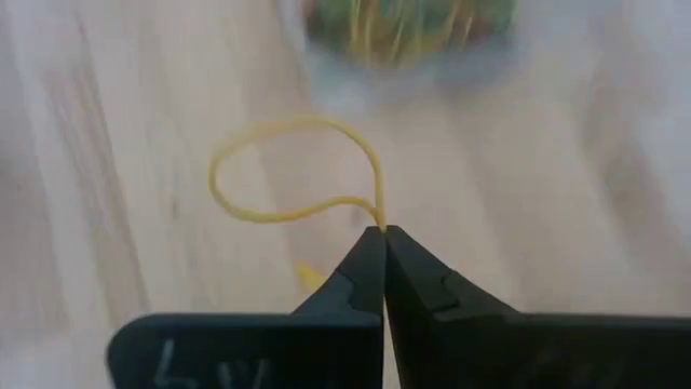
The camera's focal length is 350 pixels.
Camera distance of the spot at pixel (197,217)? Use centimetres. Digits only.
22.7
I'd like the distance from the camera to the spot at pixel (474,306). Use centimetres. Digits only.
6.2
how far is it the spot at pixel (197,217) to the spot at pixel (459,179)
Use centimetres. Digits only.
18.1
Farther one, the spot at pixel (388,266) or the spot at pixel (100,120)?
spot at pixel (100,120)
